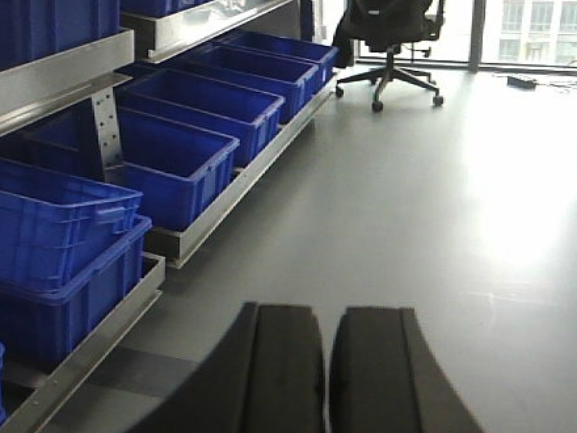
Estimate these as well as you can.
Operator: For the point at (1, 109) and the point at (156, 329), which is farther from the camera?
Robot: point at (156, 329)
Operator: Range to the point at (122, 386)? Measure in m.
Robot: 1.46
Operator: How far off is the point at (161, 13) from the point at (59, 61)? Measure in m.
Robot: 0.44
